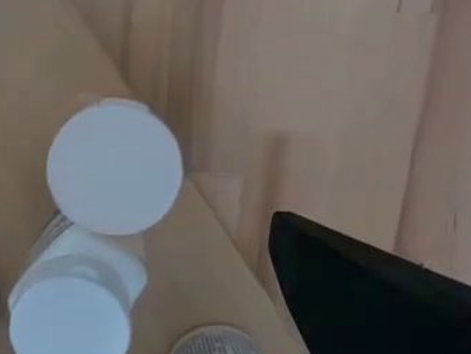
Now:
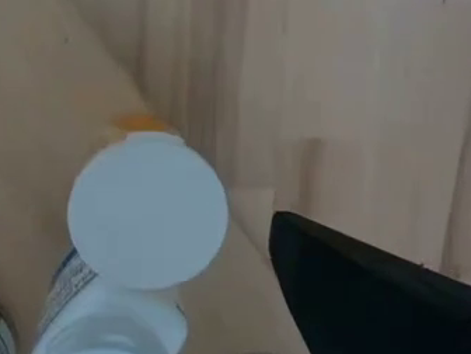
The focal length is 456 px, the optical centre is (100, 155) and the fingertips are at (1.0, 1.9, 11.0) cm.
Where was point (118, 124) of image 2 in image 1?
[96, 94]
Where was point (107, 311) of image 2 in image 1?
[78, 252]
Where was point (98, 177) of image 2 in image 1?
[75, 135]
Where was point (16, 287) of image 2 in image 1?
[1, 248]
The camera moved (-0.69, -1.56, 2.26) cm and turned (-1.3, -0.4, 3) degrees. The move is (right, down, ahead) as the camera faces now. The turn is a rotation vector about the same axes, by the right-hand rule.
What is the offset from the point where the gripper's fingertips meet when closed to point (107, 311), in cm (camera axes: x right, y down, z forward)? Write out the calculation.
In image 1: (78, 252)
Lens distortion: small
With the camera's turn undone = (78, 252) rotated by (1.3, 0.4, -3) degrees = (86, 242)
Parallax in y = 242 - 311 = -69 px
Pixels from centre = 242 - 155 = 87 px
Depth = (focal length * move down - pixels from centre * move ahead) / parallax = (456 * (-1.56) - 87 * 2.26) / (-69) = (-711.36 - 196.62) / (-69) = -907.98 / (-69) = 13.2 cm
Right of the camera = (x - centre x) * depth / focal length = (107 - 100) * 13.2 / 456 = 0.2 cm
Down from the camera = (y - centre y) * depth / focal length = (311 - 155) * 13.2 / 456 = 4.5 cm
Offset = (right, down, depth) - fingertips = (0.2, 4.5, 13.2) - (1.0, 1.9, 11.0) = (-0.8, 2.6, 2.2) cm
Would the fingertips close on that exact spot? no
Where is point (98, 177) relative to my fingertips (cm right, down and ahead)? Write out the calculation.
In image 1: (75, 135)
Lens distortion: small
With the camera's turn undone = (75, 135) rotated by (1.3, 0.4, -3) degrees = (77, 126)
Parallax in y = 126 - 177 = -51 px
Pixels from centre = 126 - 155 = -29 px
Depth = (focal length * move down - pixels from centre * move ahead) / parallax = (456 * (-1.56) - (-29) * 2.26) / (-51) = (-711.36 - (-65.54)) / (-51) = -645.82 / (-51) = 12.7 cm
Right of the camera = (x - centre x) * depth / focal length = (98 - 100) * 12.7 / 456 = -0.1 cm
Down from the camera = (y - centre y) * depth / focal length = (177 - 155) * 12.7 / 456 = 0.6 cm
Offset = (right, down, depth) - fingertips = (-0.1, 0.6, 12.7) - (1.0, 1.9, 11.0) = (-1.1, -1.3, 1.7) cm
Would the fingertips close on that exact spot? no
